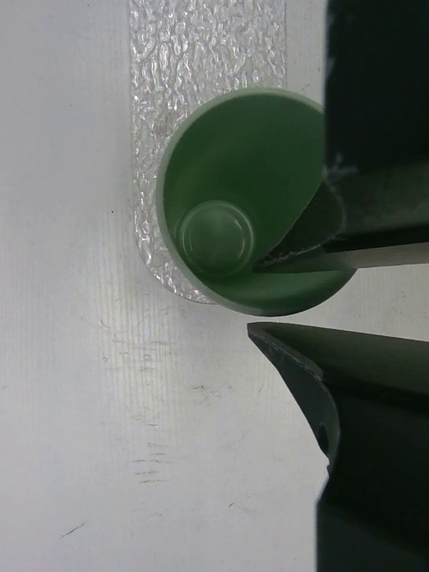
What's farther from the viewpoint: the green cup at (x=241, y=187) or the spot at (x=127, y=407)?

The spot at (x=127, y=407).

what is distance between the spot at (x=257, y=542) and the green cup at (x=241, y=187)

27.1 cm.

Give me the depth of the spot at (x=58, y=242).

24.2 cm.

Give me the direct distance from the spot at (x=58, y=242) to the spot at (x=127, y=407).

12.6 cm.

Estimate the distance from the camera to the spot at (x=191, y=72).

25.6 cm.

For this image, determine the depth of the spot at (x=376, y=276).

28.4 cm.

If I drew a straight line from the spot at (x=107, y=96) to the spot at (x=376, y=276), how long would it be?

24.5 cm.

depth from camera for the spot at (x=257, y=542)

27.5 cm.

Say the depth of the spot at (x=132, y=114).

24.9 cm.

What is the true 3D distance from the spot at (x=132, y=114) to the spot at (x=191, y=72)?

5.5 cm.

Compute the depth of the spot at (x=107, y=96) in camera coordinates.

24.6 cm.

